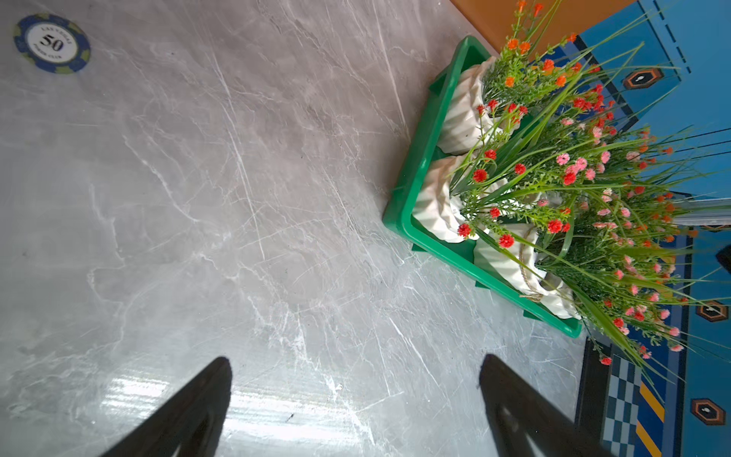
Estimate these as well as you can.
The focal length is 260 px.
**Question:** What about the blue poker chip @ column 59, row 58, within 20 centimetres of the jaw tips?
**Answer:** no

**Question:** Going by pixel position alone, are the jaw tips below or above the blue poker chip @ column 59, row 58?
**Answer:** below

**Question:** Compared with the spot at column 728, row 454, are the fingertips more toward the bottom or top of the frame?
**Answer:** top

